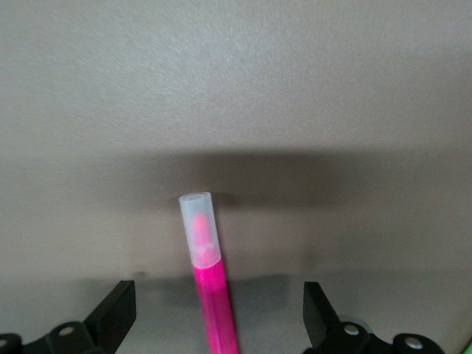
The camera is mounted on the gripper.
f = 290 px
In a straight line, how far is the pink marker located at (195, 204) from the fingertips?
5.8 centimeters

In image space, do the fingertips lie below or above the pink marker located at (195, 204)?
below

